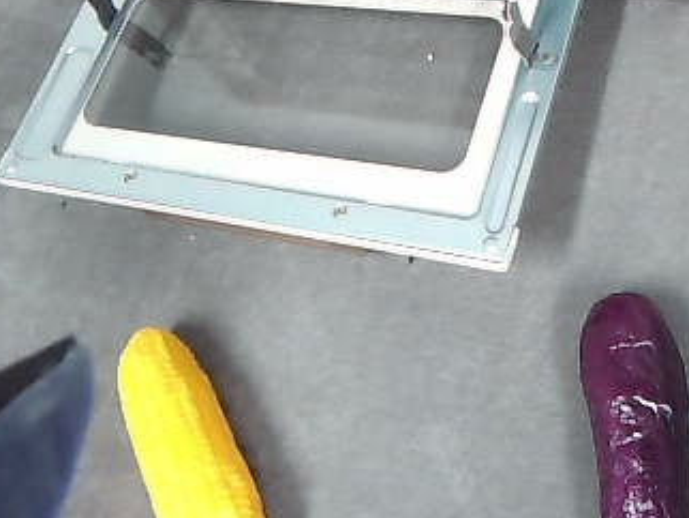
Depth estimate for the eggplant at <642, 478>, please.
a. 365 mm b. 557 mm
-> a. 365 mm
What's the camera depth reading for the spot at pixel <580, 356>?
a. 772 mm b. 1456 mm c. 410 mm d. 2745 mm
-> c. 410 mm
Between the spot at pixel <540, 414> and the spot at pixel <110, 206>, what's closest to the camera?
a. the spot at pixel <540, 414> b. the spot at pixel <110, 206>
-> a. the spot at pixel <540, 414>
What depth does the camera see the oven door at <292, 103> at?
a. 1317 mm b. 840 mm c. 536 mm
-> c. 536 mm
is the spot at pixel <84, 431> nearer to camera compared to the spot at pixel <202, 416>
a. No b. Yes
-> b. Yes
